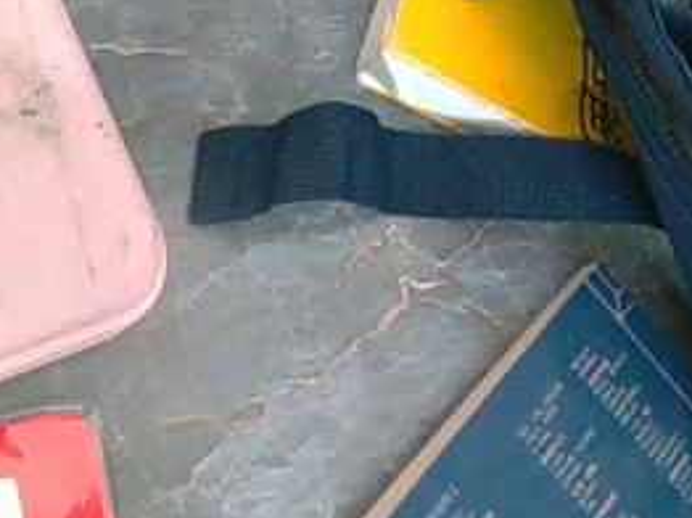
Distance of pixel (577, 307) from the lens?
roughly 30.5 centimetres

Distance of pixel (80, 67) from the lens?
roughly 24.5 centimetres

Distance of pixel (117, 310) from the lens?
roughly 23.6 centimetres

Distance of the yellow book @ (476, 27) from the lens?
roughly 29.9 centimetres

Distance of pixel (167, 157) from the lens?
roughly 27.9 centimetres

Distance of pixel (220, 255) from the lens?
roughly 27.8 centimetres

